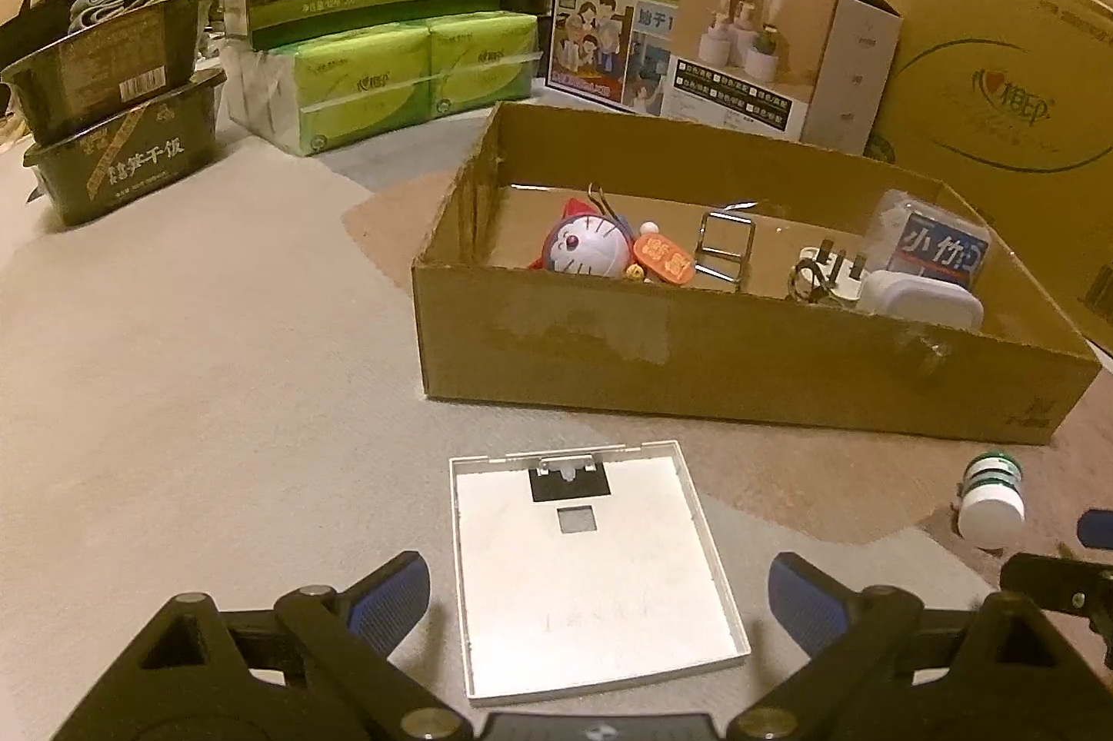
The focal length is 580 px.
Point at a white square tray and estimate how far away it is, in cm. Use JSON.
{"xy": [625, 599], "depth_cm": 17.5}
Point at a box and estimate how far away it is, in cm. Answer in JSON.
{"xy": [775, 51], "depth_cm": 32.1}
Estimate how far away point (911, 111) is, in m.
0.382
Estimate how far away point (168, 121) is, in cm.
32.2
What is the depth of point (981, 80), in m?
0.323
